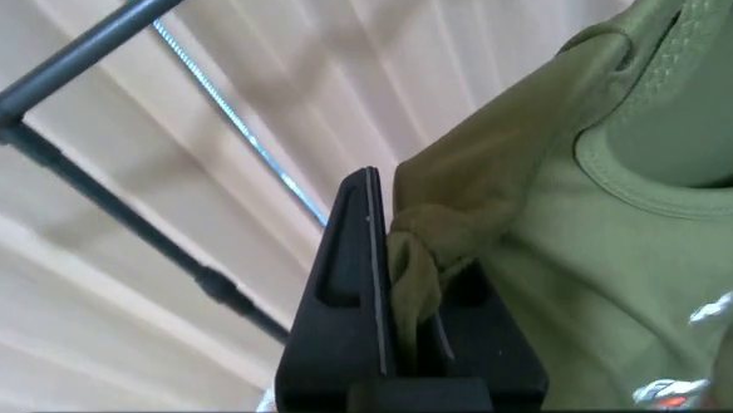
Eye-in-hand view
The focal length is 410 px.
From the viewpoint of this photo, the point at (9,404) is 31.4 in away.
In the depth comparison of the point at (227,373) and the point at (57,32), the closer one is the point at (57,32).
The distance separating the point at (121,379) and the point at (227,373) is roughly 8.9 in.
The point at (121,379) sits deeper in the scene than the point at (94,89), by 14.2 in.
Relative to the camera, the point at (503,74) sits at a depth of 29.3 in.
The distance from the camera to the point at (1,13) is 16.9 in.
